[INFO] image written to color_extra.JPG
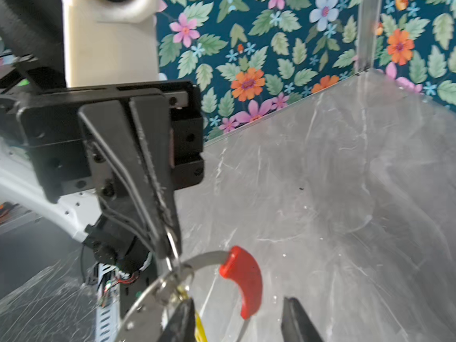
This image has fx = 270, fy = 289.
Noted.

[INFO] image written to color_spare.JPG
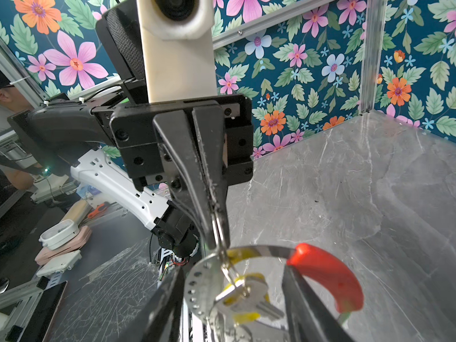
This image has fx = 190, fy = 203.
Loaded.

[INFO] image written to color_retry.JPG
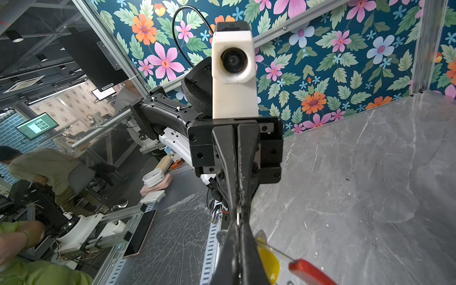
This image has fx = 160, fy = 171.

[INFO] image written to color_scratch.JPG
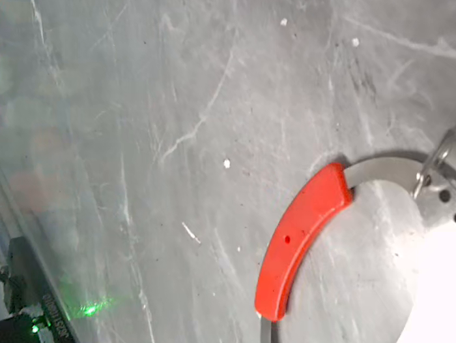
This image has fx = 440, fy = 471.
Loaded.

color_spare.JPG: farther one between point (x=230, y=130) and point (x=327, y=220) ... point (x=327, y=220)
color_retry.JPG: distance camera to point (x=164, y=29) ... 57 centimeters
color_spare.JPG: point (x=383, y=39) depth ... 60 centimeters
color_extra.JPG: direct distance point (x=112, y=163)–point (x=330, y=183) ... 51 centimeters
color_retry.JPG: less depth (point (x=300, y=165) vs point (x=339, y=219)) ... point (x=339, y=219)
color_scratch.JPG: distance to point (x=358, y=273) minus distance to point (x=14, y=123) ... -32 centimeters
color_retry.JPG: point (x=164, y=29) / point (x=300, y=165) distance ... 67 centimeters
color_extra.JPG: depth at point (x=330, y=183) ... 55 centimeters
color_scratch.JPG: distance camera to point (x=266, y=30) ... 19 centimeters
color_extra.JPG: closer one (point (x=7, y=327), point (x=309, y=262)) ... point (x=309, y=262)
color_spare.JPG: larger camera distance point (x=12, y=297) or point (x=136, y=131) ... point (x=12, y=297)
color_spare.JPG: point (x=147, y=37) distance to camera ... 11 centimeters
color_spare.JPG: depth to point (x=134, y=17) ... 16 centimeters
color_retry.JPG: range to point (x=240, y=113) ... 17 centimeters
